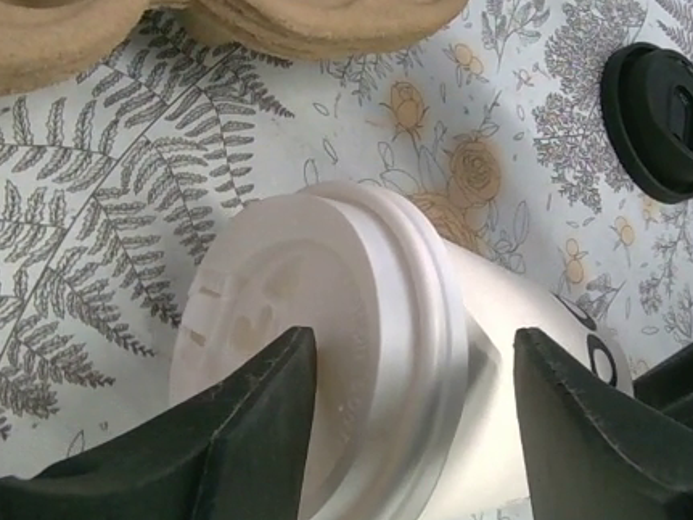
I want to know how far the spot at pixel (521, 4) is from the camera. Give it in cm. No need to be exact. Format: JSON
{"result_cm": 32}
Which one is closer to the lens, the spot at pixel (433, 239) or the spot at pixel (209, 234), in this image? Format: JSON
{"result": "spot at pixel (433, 239)"}
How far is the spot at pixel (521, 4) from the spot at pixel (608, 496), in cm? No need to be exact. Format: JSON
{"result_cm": 30}
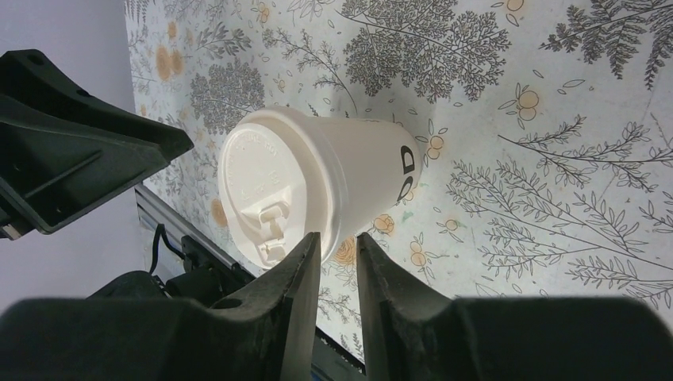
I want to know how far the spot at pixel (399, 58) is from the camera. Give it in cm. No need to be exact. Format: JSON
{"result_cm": 24}
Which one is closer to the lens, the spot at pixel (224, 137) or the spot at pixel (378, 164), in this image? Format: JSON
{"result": "spot at pixel (378, 164)"}
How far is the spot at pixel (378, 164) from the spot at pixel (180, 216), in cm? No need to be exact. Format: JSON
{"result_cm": 46}
